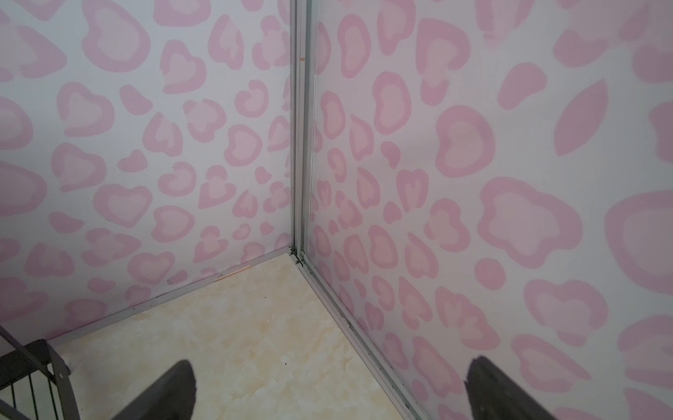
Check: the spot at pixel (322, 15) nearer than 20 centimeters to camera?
No
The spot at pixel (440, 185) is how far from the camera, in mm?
336
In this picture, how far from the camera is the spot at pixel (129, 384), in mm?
393
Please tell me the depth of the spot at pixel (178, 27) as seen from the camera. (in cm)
35.9
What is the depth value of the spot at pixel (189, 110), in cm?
41.2
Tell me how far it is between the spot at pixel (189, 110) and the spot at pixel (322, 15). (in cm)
23.8
